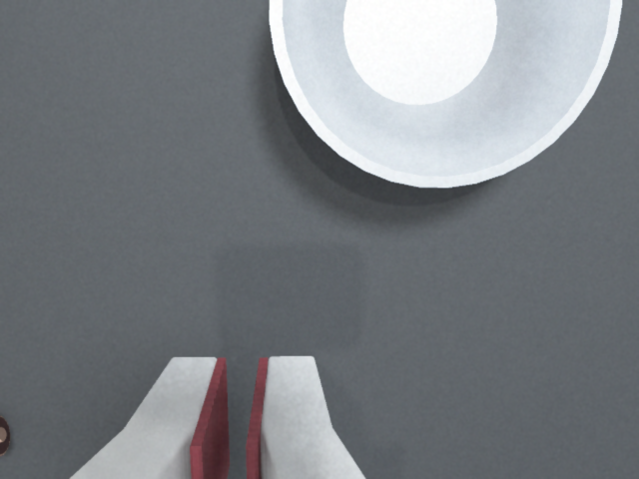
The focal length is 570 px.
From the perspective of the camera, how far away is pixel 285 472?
0.070m

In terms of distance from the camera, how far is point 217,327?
0.653 feet

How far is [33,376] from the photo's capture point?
20.0 centimetres

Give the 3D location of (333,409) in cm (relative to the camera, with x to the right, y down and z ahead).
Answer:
(0.5, 6.2, 20.9)

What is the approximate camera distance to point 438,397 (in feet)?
0.689

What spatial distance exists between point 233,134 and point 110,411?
0.109 m

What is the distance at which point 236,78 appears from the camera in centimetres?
17.8

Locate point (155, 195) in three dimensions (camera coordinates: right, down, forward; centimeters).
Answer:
(-5.4, -1.5, 18.6)

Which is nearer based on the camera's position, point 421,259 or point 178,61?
point 178,61

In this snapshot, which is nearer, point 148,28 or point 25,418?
point 148,28

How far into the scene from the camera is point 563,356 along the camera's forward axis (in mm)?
208

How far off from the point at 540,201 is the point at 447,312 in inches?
1.95

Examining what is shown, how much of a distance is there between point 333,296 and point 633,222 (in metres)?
0.106

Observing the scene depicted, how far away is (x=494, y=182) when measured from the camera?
0.191 metres

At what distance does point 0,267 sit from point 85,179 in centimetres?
4.3

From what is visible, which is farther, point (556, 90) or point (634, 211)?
point (634, 211)

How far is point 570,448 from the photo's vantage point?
0.218m

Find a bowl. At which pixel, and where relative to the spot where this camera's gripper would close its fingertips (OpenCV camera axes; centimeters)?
[441, 79], offset (5.2, -8.1, 7.4)
